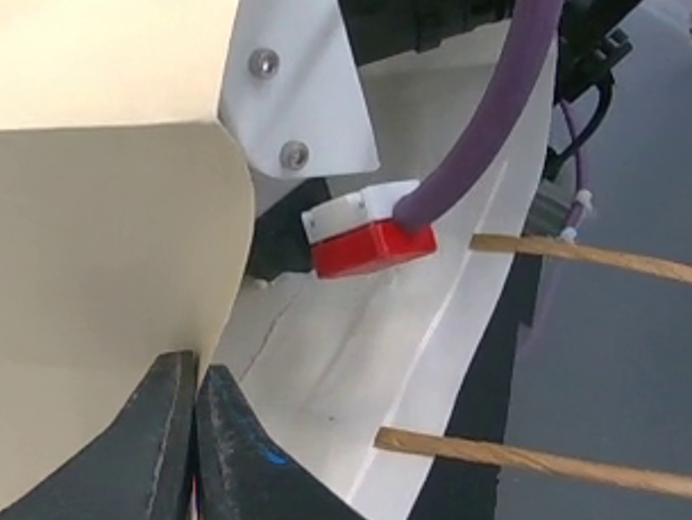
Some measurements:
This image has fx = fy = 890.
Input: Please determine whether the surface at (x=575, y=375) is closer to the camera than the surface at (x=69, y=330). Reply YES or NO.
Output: NO
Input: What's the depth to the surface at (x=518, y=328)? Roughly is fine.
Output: 506 millimetres
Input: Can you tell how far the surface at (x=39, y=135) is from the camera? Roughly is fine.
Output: 120 millimetres
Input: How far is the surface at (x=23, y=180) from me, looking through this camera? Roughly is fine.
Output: 126 millimetres
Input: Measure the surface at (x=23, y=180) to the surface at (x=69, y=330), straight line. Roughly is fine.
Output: 29 millimetres
